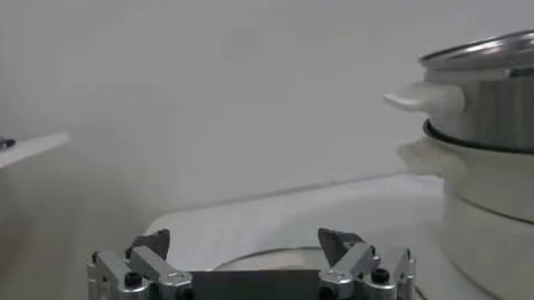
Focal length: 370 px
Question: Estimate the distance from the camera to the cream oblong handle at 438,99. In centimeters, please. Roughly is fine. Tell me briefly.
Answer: 31cm.

